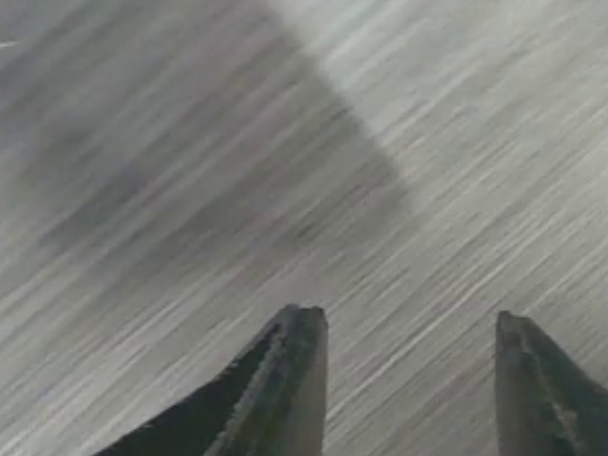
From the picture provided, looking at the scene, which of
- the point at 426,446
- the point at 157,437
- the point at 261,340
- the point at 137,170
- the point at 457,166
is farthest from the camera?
the point at 426,446

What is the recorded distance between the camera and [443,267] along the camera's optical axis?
186mm

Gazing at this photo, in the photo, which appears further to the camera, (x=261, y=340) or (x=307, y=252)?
(x=307, y=252)

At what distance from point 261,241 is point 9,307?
0.04 meters

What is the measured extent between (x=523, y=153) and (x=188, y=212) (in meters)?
0.07

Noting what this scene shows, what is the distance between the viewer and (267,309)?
0.18 meters

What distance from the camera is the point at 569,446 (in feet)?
0.27

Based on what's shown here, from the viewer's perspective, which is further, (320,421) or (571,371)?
(320,421)

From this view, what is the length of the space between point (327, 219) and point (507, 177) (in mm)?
40

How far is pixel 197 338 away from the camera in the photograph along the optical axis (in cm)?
17.4

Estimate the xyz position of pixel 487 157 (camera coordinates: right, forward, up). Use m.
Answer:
(0.038, 0.175, 0.014)

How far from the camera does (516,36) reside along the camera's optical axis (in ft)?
0.53

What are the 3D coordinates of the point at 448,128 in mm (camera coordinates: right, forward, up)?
(28, 168, 19)

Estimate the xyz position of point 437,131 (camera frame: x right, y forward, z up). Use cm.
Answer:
(2.6, 16.7, 1.9)

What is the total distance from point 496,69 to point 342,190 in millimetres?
38

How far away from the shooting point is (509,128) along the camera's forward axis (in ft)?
0.57

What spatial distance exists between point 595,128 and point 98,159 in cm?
10.1

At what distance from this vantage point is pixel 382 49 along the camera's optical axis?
0.15m

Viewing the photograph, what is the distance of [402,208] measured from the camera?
174 mm

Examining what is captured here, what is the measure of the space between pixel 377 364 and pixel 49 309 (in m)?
0.07

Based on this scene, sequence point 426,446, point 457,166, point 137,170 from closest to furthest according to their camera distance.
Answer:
1. point 137,170
2. point 457,166
3. point 426,446

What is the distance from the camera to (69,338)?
165 millimetres

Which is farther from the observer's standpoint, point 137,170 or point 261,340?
point 137,170
